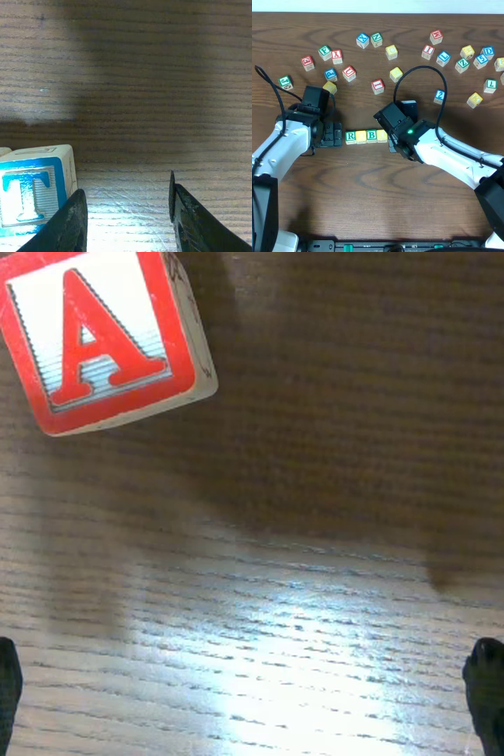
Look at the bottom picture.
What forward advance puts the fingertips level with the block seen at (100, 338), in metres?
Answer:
0.01 metres
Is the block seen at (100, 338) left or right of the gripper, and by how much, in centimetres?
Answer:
left 2 centimetres
